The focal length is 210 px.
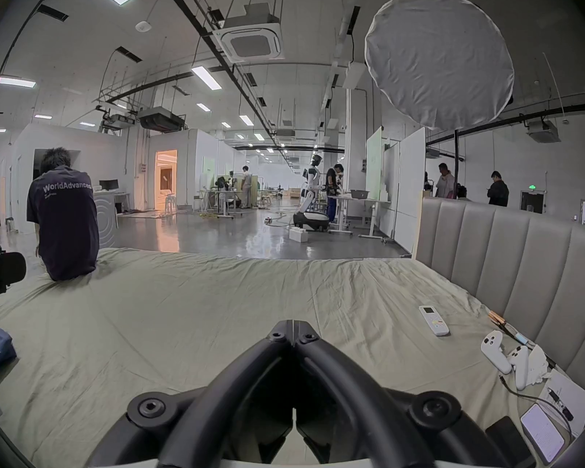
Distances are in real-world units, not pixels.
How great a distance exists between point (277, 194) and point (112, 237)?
5.13m

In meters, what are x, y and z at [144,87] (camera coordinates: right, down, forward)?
(-4.159, -4.098, 3.826)

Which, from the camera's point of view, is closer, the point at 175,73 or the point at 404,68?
the point at 404,68

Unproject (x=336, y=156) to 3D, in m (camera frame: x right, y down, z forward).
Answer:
(1.489, -2.666, 6.649)

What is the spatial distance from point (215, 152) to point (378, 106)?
5912 mm

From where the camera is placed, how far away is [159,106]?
4.86 m

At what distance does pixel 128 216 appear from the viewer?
209.08 inches

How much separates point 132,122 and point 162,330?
8379mm

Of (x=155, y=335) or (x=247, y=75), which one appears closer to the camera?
(x=155, y=335)

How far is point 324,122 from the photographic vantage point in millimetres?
6708

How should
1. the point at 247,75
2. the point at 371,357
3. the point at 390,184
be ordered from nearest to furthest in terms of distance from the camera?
the point at 371,357
the point at 390,184
the point at 247,75

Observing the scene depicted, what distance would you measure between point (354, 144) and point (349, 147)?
0.17 metres

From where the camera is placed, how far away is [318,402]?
66 mm

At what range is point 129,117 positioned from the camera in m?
5.05

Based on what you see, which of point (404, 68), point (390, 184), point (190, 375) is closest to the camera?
point (190, 375)

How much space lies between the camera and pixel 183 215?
5.70m

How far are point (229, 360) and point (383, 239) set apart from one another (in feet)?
12.03

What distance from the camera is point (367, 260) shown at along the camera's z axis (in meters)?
1.01

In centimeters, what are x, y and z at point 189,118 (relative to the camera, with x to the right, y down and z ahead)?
(-393.9, -438.1, 644.0)

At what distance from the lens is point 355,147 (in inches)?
214.27

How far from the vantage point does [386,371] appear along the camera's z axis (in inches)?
13.18

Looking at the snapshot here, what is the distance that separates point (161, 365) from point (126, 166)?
8.12 meters

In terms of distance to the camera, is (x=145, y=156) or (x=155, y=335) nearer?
(x=155, y=335)
